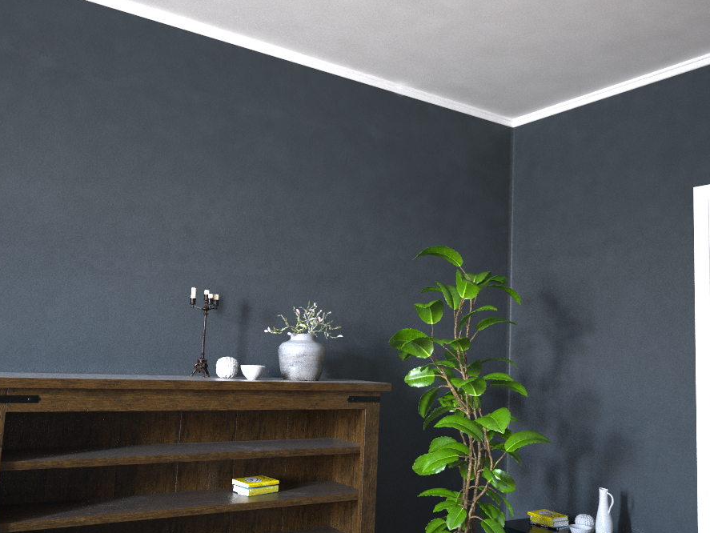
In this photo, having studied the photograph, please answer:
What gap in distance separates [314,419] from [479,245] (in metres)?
1.67

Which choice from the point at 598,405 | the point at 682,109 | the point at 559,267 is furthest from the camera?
the point at 559,267

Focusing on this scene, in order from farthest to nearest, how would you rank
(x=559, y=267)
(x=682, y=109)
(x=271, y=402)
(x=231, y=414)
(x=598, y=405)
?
(x=559, y=267) → (x=598, y=405) → (x=682, y=109) → (x=231, y=414) → (x=271, y=402)

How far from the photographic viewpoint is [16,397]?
2751 mm

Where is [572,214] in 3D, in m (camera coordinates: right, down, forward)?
(1.38, -0.33, 4.48)

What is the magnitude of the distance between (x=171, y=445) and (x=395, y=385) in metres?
1.43

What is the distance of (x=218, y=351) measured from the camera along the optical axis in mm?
3667

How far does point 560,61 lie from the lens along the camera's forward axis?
3981 millimetres

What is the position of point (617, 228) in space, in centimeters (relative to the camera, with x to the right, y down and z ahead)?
(156, -23, 419)

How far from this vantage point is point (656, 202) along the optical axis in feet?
13.1

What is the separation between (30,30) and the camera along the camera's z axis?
3284mm

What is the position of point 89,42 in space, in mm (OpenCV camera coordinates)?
(-1277, -1075, 3426)

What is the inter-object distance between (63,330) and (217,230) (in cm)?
90

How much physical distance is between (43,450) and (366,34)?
8.39 ft

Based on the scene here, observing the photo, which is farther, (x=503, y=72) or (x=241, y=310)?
(x=503, y=72)

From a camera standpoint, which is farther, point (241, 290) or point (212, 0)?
point (241, 290)

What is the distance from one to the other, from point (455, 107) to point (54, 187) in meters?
2.58

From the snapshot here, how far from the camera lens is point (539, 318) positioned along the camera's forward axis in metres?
4.62

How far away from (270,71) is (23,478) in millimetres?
2387

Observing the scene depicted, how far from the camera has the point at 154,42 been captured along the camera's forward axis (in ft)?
11.8

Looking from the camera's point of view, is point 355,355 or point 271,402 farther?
point 355,355

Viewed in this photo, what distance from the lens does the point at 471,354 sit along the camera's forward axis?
4.62 meters

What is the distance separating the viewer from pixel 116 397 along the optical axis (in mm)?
2958
